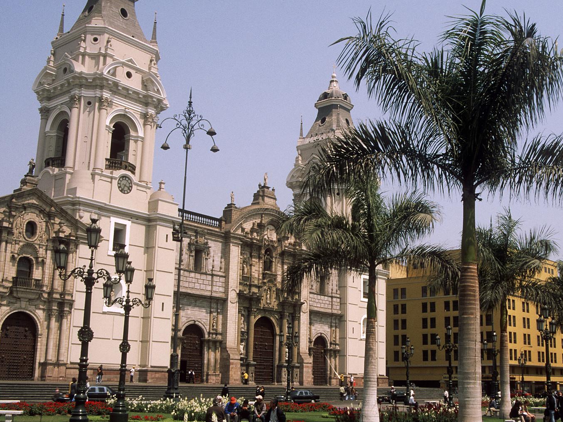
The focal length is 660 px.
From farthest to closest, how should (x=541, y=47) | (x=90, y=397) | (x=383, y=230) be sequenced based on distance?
(x=90, y=397)
(x=383, y=230)
(x=541, y=47)

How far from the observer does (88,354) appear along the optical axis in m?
38.4

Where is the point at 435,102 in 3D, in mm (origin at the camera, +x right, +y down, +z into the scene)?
(3293, -2325, 14081)

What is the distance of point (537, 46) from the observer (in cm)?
1334

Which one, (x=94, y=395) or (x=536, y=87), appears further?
(x=94, y=395)

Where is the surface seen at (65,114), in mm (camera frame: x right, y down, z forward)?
(-14180, -6372, 44344)

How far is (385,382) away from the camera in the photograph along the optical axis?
60129mm

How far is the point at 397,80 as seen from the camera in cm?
1445

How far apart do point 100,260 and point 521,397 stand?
25536 mm

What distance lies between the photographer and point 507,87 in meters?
14.0

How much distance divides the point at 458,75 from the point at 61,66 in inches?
1416

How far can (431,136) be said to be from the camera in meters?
14.6

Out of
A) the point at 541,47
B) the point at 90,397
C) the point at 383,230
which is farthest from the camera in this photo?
the point at 90,397

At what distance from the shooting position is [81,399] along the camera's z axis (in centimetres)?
1657

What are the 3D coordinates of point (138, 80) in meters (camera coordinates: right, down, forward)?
(-9.71, -8.87, 45.52)

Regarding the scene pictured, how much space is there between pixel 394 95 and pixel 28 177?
30547 millimetres

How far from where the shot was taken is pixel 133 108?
4497 cm

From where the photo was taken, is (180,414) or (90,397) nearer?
(180,414)

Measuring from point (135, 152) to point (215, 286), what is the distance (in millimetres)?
11003

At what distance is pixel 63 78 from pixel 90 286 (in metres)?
28.7

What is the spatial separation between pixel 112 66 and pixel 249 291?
18604 millimetres

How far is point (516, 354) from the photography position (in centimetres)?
7764

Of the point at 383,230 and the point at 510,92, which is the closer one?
the point at 510,92
